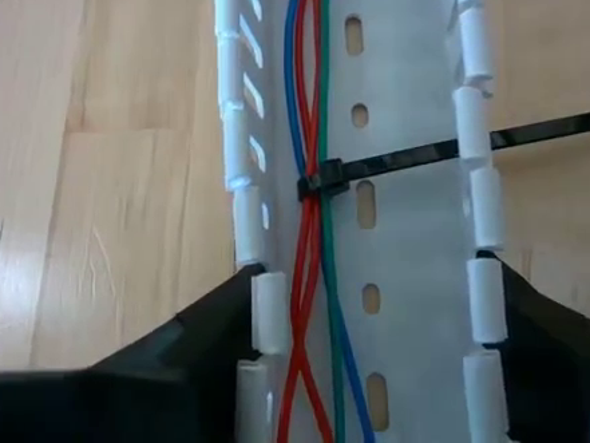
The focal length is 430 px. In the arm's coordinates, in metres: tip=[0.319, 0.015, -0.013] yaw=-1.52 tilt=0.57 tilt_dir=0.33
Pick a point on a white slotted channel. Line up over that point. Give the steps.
White slotted channel: pixel (411, 269)
Where the gripper would land: (371, 282)
Error right in the image ≈ 0.011 m
Error up in the image ≈ 0.003 m
Image right, in the arm's axes = (cos(yaw), sin(yaw)) = (cos(-1.52), sin(-1.52)) = (0.051, -0.999)
Image up, in the arm's axes = (-sin(yaw), cos(yaw)) = (0.999, 0.051)
Move = error right × image right + error up × image up = 0.011 × (0.051, -0.999) + 0.003 × (0.999, 0.051) = (0.004, -0.011) m
New position = tip + move = (0.319, 0.015) + (0.004, -0.011) = (0.323, 0.004) m
Distance to move = √(0.004² + (-0.011)²) = 0.012 m
Already lined up (within 0.02 m)? 0.012 < 0.02, so yes
